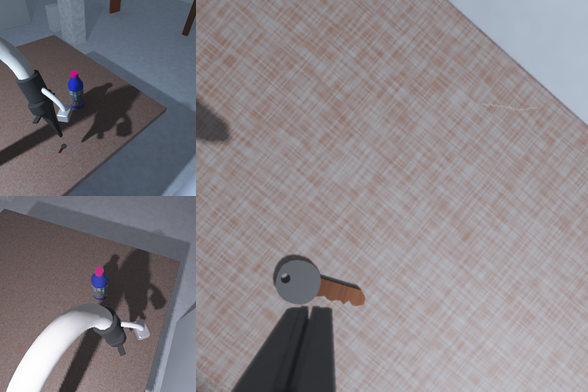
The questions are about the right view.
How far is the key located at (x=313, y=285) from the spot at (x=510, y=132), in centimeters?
Around 10.7 cm.
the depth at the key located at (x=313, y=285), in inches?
7.5 in from the camera.
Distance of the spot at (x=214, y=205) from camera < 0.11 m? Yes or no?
no
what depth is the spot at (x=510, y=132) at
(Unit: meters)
It's roughly 0.202 m from the lens.
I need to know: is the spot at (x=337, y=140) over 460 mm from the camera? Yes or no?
no
